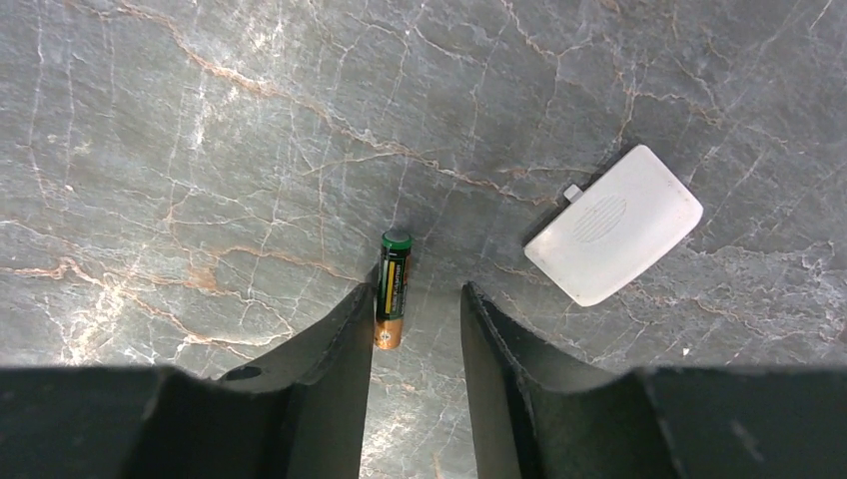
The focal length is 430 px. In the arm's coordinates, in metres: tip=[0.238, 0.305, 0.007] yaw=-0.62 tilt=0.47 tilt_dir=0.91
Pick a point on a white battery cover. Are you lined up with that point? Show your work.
White battery cover: at (611, 225)
Where the gripper would land: (416, 285)
Offset right in the image ≈ 0.062 m
Offset up in the image ≈ 0.026 m
Image right, in the arm's axes = (cos(yaw), sin(yaw)) = (cos(-0.62), sin(-0.62)) = (0.814, -0.581)
Image up, in the arm's axes = (-sin(yaw), cos(yaw)) = (0.581, 0.814)
Move = offset right · image right + offset up · image up = 0.062 · (0.814, -0.581) + 0.026 · (0.581, 0.814) = (0.066, -0.015) m
Target = tip + move = (0.238, 0.305) + (0.066, -0.015) = (0.304, 0.290) m
Distance to move = √(0.066² + (-0.015)²) = 0.068 m
Lined up (within 0.02 m)? 0.068 ≥ 0.02, so no
